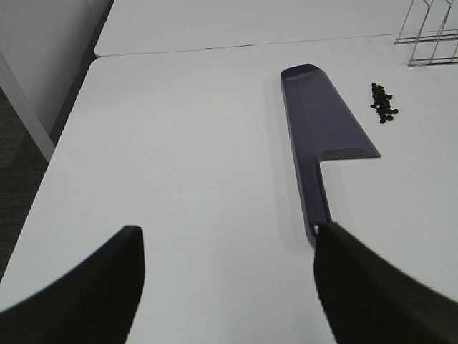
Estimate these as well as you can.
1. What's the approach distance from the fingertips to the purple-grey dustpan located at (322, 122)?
404mm
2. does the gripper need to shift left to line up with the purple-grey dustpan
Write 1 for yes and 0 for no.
0
